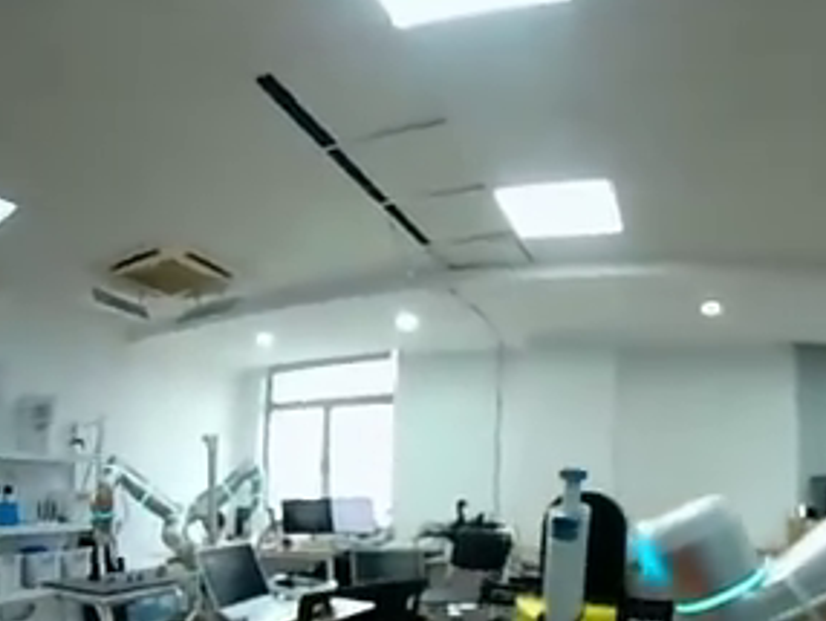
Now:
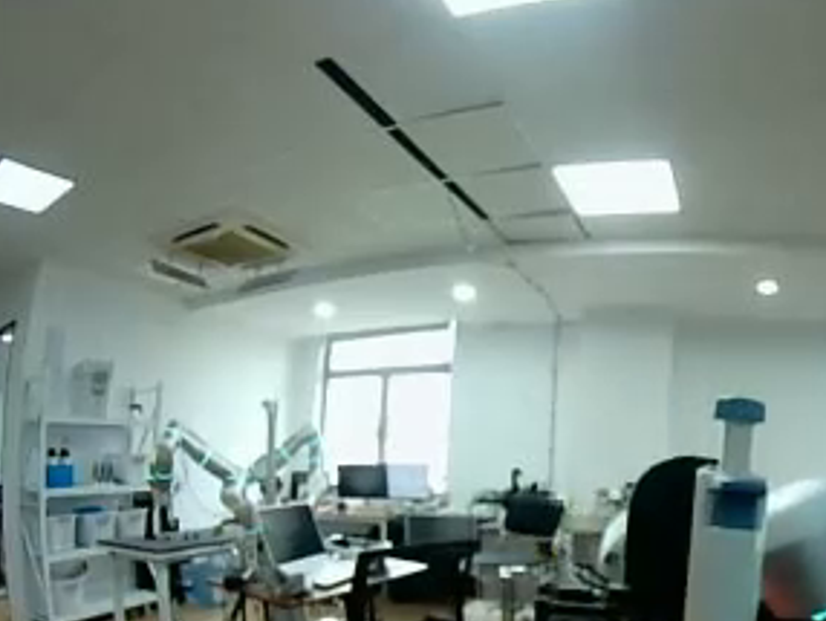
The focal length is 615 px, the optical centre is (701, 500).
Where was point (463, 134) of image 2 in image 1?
[404, 154]
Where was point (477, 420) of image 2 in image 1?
[421, 451]
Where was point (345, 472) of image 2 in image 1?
[289, 507]
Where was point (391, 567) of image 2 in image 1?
[337, 607]
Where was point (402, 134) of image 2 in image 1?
[342, 154]
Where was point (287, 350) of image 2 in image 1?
[229, 382]
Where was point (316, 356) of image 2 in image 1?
[258, 388]
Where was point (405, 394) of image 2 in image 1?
[348, 426]
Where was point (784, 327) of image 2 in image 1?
[727, 349]
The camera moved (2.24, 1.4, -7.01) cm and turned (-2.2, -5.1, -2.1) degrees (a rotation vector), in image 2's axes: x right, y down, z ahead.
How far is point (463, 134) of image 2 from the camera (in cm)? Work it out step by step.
Match in image 1: (404, 154)
Lens distortion: too large to triangulate
Depth by eye ≈ 224.7 cm
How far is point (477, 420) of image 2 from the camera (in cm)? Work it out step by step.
Match in image 1: (421, 451)
Lens distortion: too large to triangulate
Depth by eye ≈ 532.6 cm
